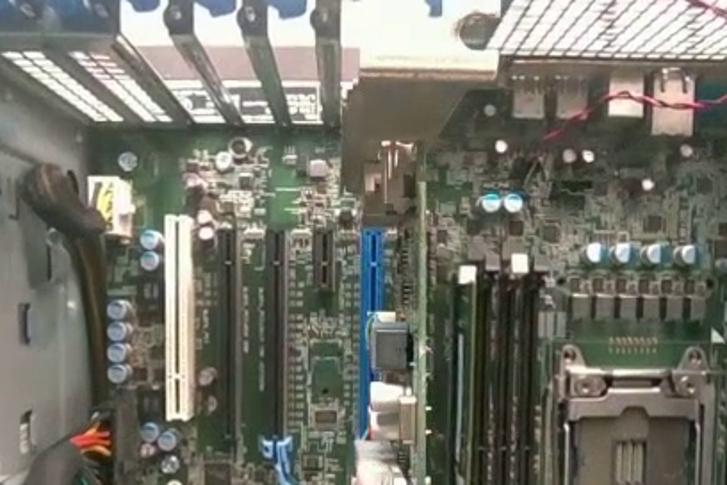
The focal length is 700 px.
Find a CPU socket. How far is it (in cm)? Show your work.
Location: (631, 428)
Edges: (553, 460), (711, 460)
Size in the image = 711 - 553 = 158 px
Actual size ≈ 7.2 cm
Distance = focal length · actual size / size in the image = 700 · 7.2 / 158 = 31.9 cm
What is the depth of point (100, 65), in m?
0.22
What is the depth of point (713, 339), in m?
0.31
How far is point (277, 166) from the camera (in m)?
0.30
